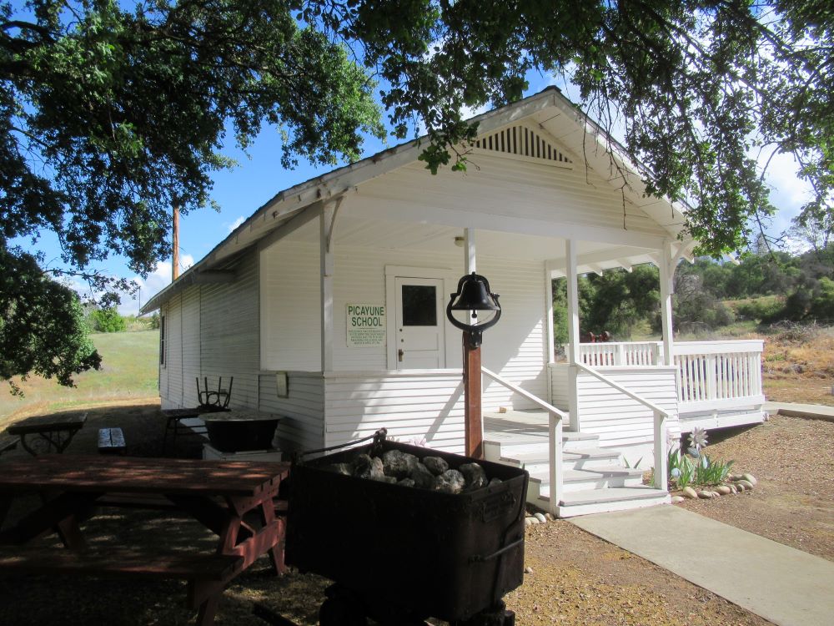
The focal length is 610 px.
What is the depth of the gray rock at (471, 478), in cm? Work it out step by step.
Edge pixels: (469, 462), (476, 489)
True size ≈ 15.9 cm
Size in the image = √((476 - 469)² + (489 - 462)²) = 28 px
Depth = focal length × true size / size in the image = 610 × 15.9 / 28 = 346.4 cm
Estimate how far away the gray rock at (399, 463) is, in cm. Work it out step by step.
Edge pixels: (382, 461), (417, 461)
True size ≈ 20.8 cm
Size in the image = 417 - 382 = 35 px
Depth = focal length × true size / size in the image = 610 × 20.8 / 35 = 362.5 cm
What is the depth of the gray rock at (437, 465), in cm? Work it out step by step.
Edge pixels: (426, 456), (443, 473)
True size ≈ 14.3 cm
Size in the image = √((443 - 426)² + (473 - 456)²) = 24 px
Depth = focal length × true size / size in the image = 610 × 14.3 / 24 = 363.5 cm
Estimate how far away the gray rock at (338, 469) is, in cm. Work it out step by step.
Edge pixels: (328, 466), (351, 472)
True size ≈ 13.6 cm
Size in the image = √((351 - 328)² + (472 - 466)²) = 24 px
Depth = focal length × true size / size in the image = 610 × 13.6 / 24 = 345.7 cm
